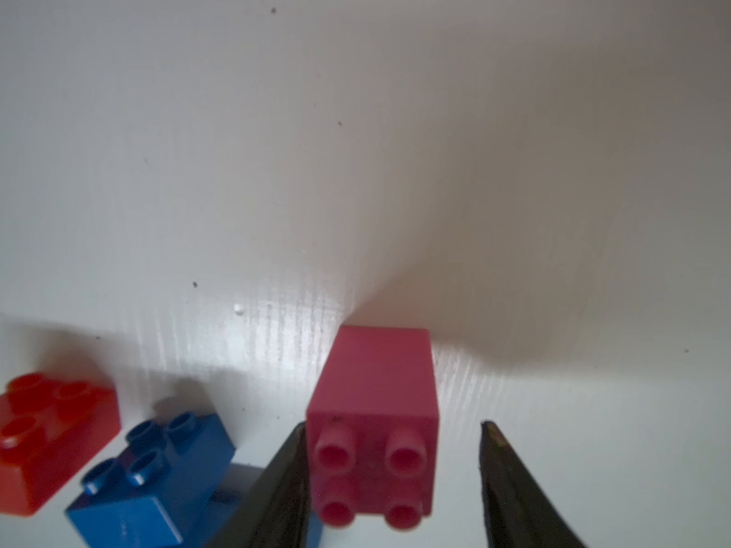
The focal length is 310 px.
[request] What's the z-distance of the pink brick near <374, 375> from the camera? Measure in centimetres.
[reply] About 8.4 centimetres.
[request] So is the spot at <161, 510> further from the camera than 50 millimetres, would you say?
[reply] Yes.
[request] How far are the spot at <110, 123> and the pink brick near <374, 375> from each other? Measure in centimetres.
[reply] About 9.8 centimetres.
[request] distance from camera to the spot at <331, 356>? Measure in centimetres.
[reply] About 9.1 centimetres.
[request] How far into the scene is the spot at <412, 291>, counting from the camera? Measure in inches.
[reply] About 4.0 inches.
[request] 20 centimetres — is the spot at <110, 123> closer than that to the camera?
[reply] Yes.
